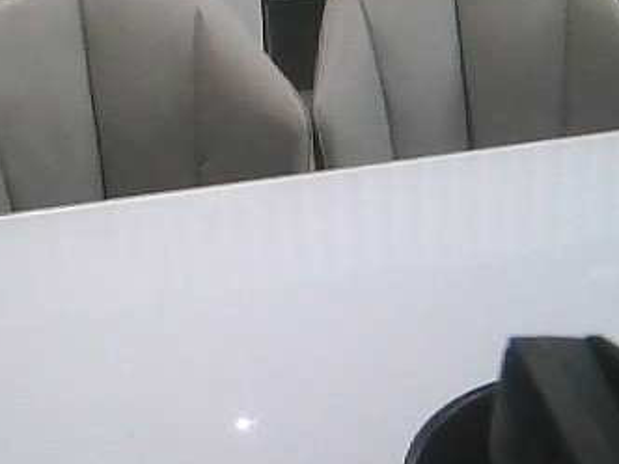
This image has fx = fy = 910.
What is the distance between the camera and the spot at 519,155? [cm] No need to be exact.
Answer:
about 95cm
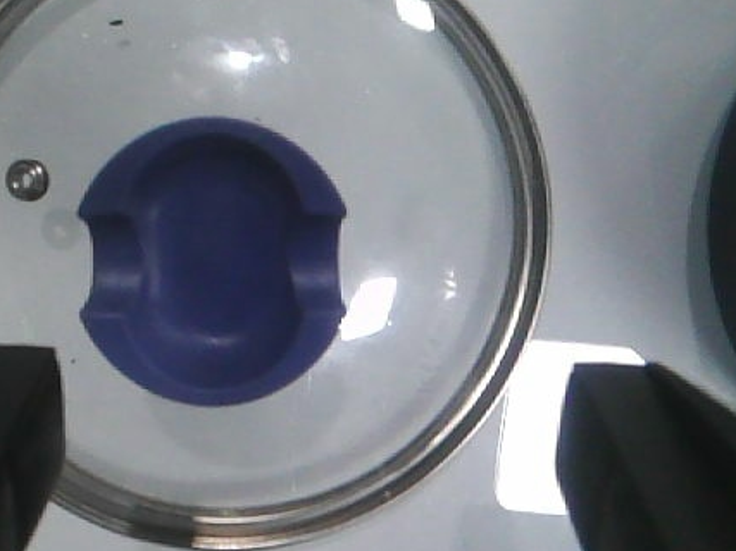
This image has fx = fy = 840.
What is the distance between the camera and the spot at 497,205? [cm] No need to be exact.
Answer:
about 24cm
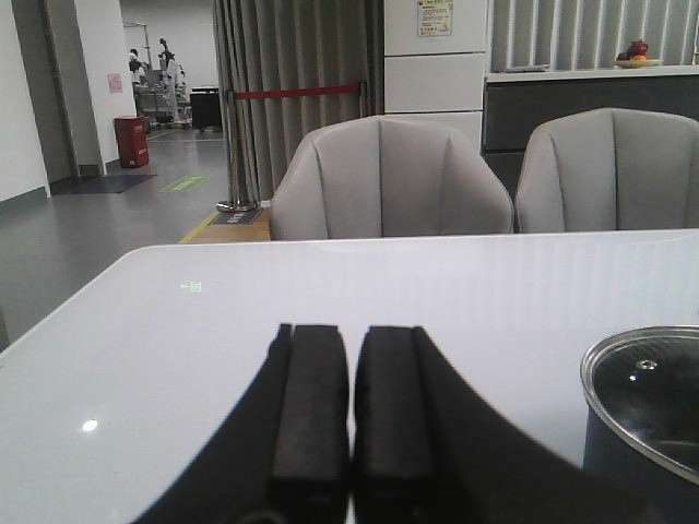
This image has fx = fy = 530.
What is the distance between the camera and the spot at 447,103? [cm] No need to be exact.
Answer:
about 312cm
